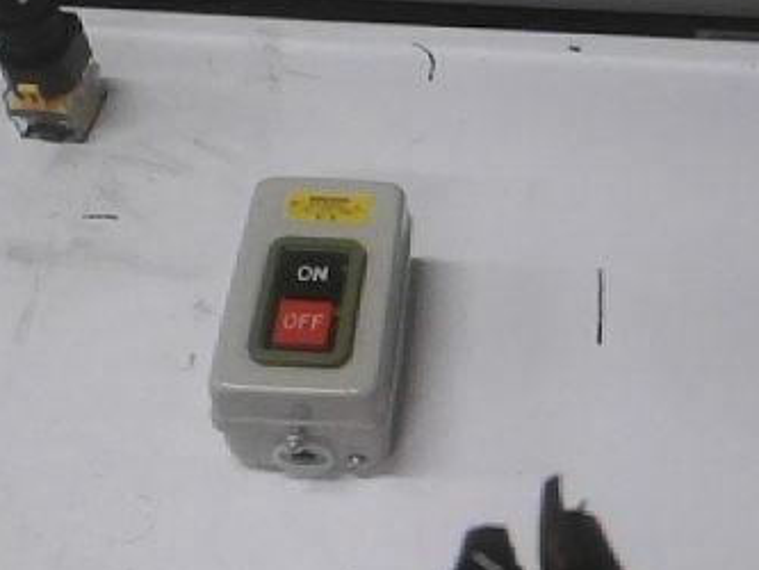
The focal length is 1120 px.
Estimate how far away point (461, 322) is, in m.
0.432
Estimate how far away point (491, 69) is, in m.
0.521
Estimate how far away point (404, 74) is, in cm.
51.7
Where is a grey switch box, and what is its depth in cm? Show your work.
Location: (311, 334)
Opposite edges: (298, 475), (321, 177)
Apparent size = sqrt((321 - 298)^2 + (475 - 177)^2) = 299 px
Physical size ≈ 10.6 cm
Depth = focal length * physical size / apparent size = 1120 * 10.6 / 299 = 39.7 cm
